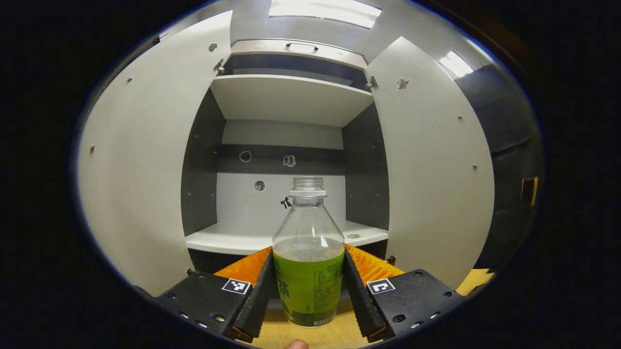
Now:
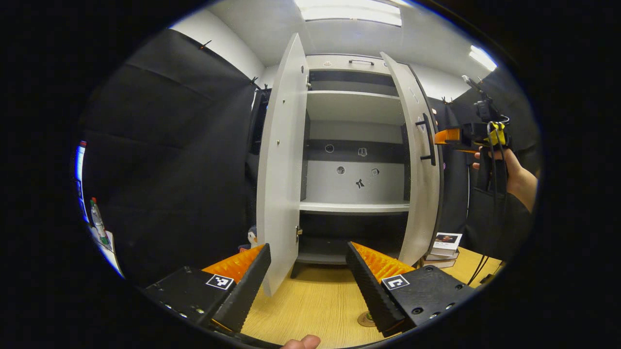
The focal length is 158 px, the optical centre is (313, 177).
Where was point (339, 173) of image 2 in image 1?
[257, 189]
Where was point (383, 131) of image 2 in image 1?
[320, 135]
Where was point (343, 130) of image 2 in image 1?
[265, 132]
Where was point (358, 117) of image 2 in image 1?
[287, 114]
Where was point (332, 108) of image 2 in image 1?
[250, 100]
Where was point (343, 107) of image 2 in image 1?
[266, 100]
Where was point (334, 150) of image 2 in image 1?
[251, 158]
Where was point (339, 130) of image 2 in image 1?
[261, 131]
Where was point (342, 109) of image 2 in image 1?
[265, 102]
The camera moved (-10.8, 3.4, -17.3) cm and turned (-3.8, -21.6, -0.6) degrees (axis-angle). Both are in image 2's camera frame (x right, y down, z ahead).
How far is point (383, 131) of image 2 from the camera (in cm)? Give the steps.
Match in image 1: (320, 135)
Lens distortion: too large to triangulate
Depth by eye ≈ 70.1 cm
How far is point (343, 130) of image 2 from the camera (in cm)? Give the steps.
Match in image 1: (265, 132)
Lens distortion: too large to triangulate
Depth by eye ≈ 71.7 cm
